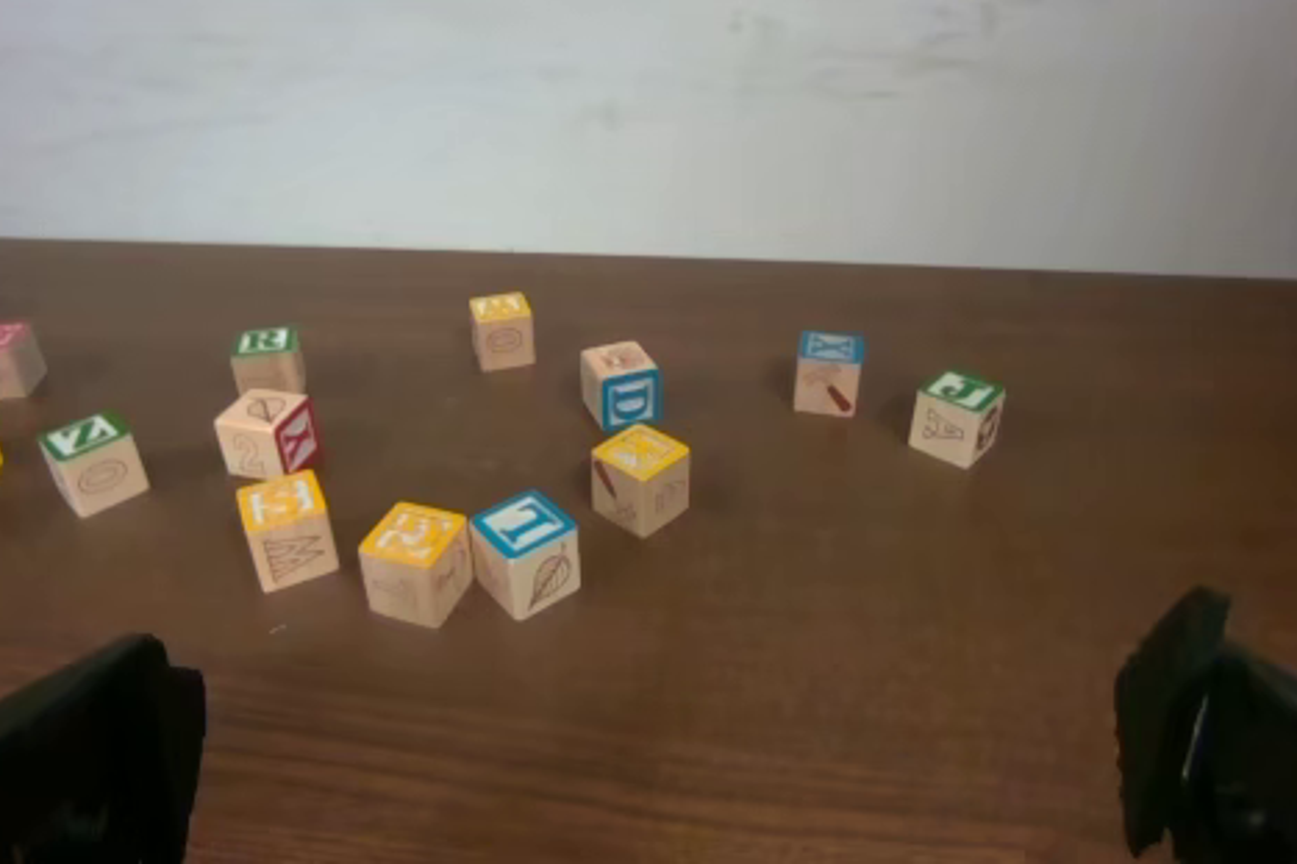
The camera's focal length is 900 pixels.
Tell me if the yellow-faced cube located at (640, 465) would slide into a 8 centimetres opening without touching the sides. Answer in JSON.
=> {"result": true}
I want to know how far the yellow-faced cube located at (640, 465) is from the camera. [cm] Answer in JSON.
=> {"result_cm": 37.0}
